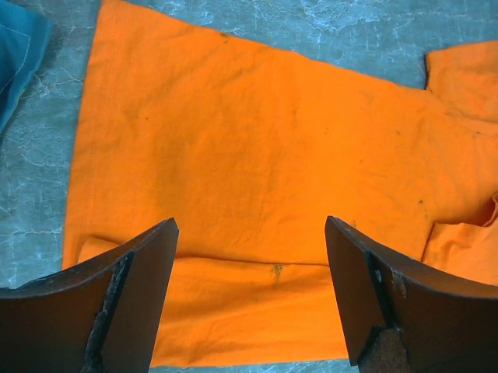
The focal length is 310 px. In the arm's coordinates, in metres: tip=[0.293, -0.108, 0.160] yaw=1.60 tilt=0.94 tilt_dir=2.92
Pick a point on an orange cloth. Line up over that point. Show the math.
Orange cloth: at (246, 140)
Spot straight below the gripper: (202, 210)
Gap right in the picture ≈ 0.042 m
Gap up in the picture ≈ 0.069 m
Picture right, in the arm's axes = (cos(yaw), sin(yaw)) = (cos(1.60), sin(1.60)) = (-0.029, 1.000)
Picture up, in the arm's axes = (-sin(yaw), cos(yaw)) = (-1.000, -0.029)
Move = gap right * picture right + gap up * picture up = 0.042 * (-0.029, 1.000) + 0.069 * (-1.000, -0.029) = (-0.070, 0.040) m
Target = tip + move = (0.293, -0.108) + (-0.070, 0.040) = (0.223, -0.068) m
Distance to move = sqrt((-0.070)^2 + 0.040^2) = 0.081 m
Lined up to begin with (within 0.02 m)? 0.081 >= 0.02, so no
